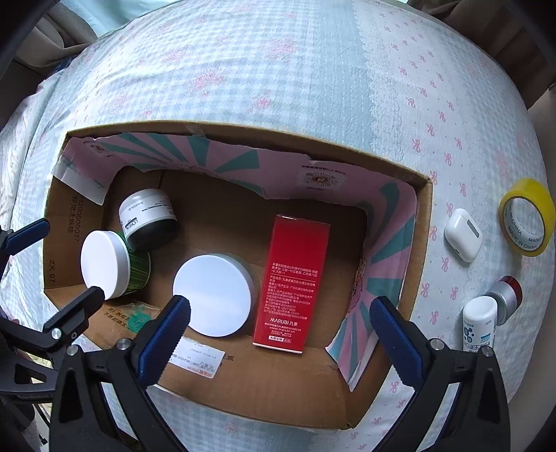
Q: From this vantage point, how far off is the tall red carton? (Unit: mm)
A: 154mm
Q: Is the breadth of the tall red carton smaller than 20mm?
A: No
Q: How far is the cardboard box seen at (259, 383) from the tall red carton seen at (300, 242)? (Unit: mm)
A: 109mm
